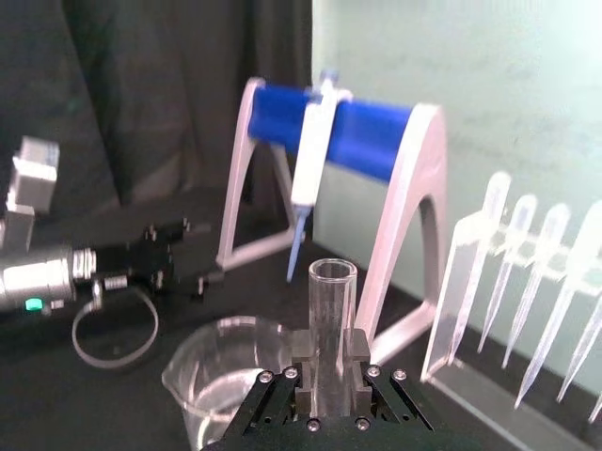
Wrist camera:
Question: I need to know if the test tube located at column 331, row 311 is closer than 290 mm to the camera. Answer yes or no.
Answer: Yes

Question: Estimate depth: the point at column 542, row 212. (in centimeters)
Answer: 64.3 cm

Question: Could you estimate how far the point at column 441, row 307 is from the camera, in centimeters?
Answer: 35.4 cm

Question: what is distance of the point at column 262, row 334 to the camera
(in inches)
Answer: 12.2 in

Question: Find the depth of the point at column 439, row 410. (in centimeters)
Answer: 36.6 cm

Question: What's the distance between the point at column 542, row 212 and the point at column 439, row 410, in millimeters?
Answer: 448 mm

